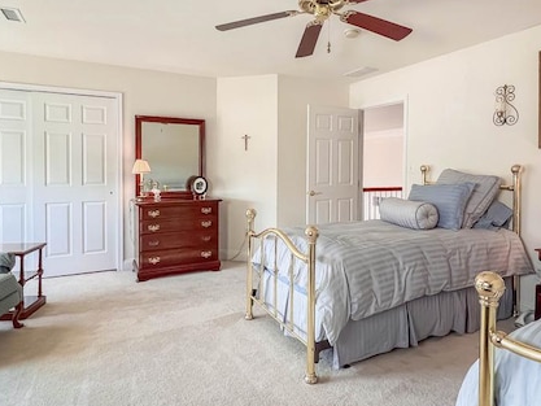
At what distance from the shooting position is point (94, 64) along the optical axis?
4764 millimetres

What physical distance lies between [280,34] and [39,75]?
111 inches

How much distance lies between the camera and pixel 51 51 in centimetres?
436

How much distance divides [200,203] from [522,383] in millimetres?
3974

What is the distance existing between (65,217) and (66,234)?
199mm

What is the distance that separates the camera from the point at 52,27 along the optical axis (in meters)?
3.63

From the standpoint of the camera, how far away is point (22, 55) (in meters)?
4.49

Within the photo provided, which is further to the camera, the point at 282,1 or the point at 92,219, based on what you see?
the point at 92,219

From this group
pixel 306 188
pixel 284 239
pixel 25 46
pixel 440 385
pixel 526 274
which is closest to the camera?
pixel 440 385

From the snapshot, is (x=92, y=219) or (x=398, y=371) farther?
(x=92, y=219)

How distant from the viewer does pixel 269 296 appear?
3156 millimetres

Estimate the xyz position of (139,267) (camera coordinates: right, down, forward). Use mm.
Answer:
(-1426, 710, 4456)

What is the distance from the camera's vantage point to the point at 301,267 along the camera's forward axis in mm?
2680

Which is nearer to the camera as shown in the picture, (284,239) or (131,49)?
(284,239)

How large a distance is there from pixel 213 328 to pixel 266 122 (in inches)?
115

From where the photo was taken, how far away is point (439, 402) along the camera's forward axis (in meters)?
2.06

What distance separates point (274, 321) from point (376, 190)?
3923mm

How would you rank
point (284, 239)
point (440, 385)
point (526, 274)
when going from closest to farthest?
point (440, 385) → point (284, 239) → point (526, 274)

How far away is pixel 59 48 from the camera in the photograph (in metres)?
4.26

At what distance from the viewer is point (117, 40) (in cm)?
394

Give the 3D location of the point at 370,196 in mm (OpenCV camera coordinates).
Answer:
(1739, -115, 6711)

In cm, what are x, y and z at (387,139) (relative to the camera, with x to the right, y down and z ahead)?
(299, -162, 985)

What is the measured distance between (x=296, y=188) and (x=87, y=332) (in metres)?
3.01
